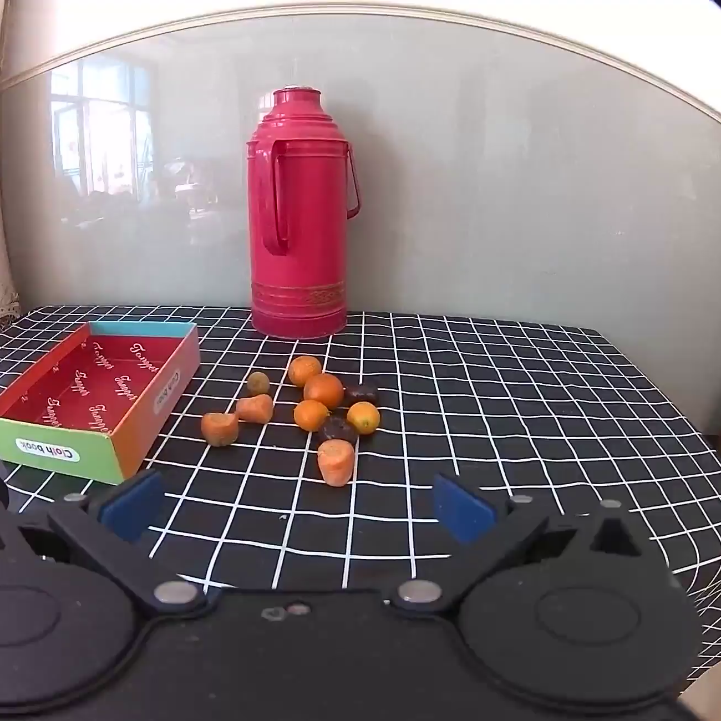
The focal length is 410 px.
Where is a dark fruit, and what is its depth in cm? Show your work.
Position in the image: (335, 426)
Edge pixels: (321, 428), (357, 431)
Size in pixels = √((357 - 321)² + (431 - 428)²) = 36 px
Real size ≈ 3.3 cm
Depth = focal length × real size / size in pixels = 410 × 3.3 / 36 = 37.6 cm
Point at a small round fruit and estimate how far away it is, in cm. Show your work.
Position in the image: (326, 389)
Edge pixels: (306, 382), (343, 397)
Size in pixels = √((343 - 306)² + (397 - 382)²) = 40 px
Real size ≈ 4.0 cm
Depth = focal length × real size / size in pixels = 410 × 4.0 / 40 = 41.0 cm
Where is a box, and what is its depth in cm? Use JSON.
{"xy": [89, 411], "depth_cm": 41.4}
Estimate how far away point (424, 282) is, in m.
0.656
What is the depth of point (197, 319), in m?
0.650
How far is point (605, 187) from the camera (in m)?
0.519
